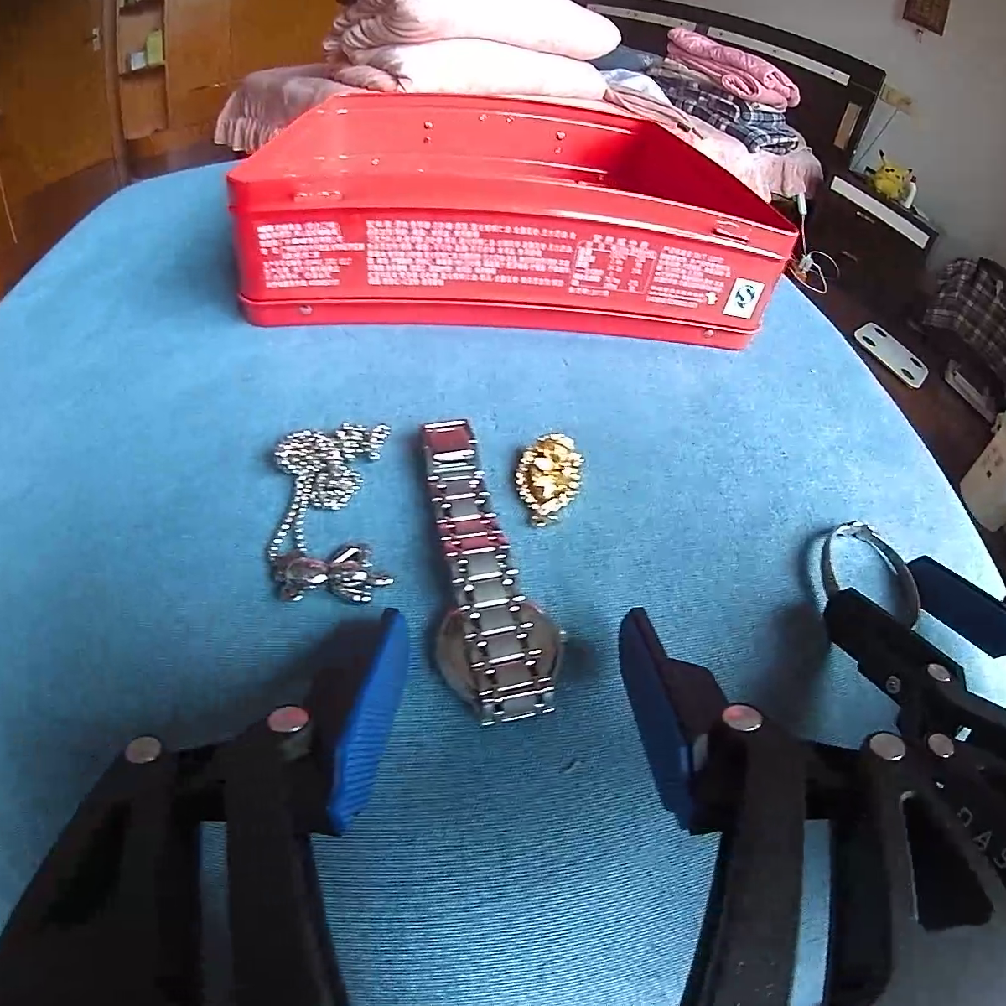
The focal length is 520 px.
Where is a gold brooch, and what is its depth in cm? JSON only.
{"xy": [548, 470], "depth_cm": 15.5}
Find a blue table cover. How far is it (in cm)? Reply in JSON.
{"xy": [544, 848], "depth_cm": 9.3}
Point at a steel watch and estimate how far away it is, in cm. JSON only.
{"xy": [497, 648], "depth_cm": 11.4}
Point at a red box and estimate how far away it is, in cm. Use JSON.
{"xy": [386, 209], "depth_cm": 16.3}
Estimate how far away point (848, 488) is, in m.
0.18
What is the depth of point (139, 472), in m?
0.14
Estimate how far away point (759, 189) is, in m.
1.42
